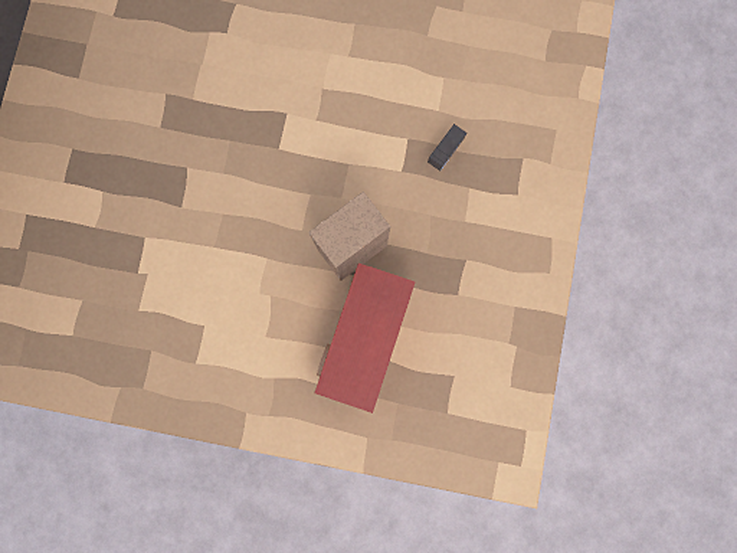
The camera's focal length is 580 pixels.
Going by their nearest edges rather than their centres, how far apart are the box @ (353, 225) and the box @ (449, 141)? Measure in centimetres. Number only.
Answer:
11.5
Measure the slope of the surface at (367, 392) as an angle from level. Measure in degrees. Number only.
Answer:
0
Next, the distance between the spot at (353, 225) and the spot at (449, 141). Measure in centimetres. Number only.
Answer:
21.5
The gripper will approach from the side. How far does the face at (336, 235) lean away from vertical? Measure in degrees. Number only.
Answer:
90
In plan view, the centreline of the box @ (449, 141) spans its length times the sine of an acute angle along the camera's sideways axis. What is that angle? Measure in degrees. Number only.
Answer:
36
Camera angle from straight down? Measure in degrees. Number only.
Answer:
7
